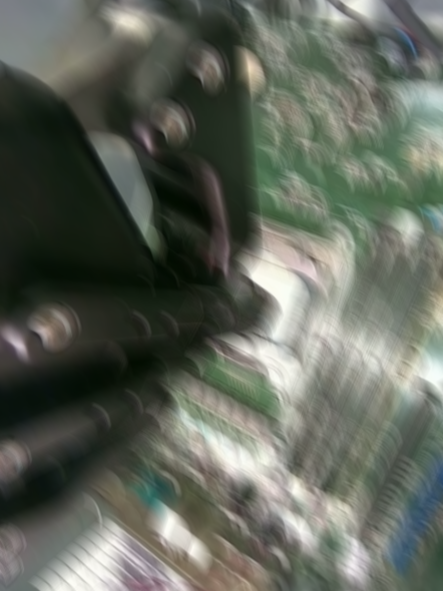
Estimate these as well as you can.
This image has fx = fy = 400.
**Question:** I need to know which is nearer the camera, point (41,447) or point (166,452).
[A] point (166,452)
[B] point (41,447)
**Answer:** B

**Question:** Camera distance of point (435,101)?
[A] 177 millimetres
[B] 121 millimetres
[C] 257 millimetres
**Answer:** A

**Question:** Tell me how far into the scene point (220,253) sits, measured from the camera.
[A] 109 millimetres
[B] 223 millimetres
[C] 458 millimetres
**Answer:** A

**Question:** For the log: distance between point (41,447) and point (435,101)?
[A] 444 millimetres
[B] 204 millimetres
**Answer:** B

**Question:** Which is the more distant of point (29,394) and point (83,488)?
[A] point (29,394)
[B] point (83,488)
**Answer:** B

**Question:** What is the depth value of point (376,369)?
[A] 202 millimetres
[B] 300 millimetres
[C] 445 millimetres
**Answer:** A

